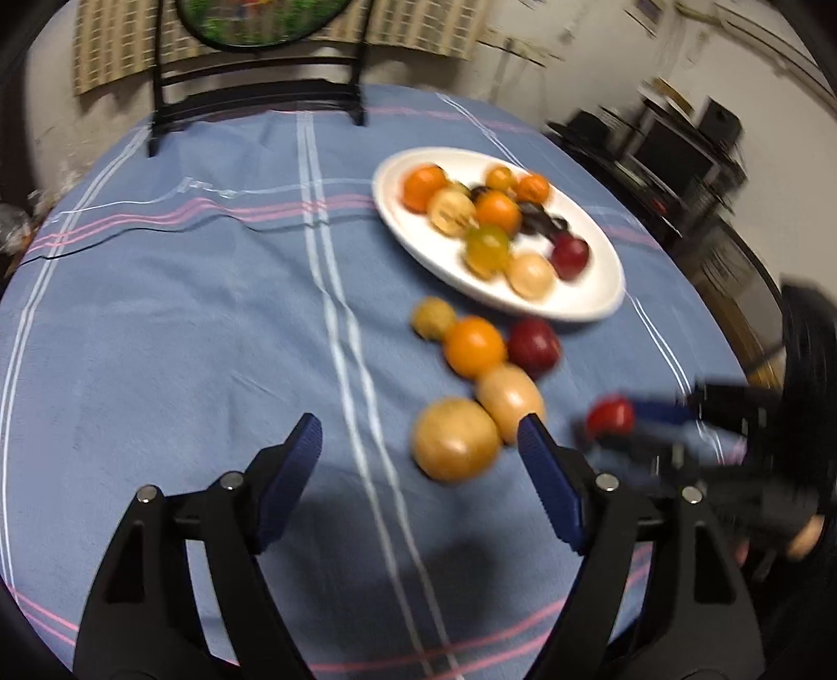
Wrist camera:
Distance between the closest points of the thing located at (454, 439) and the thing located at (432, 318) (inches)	1.9 inches
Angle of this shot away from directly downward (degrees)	36 degrees
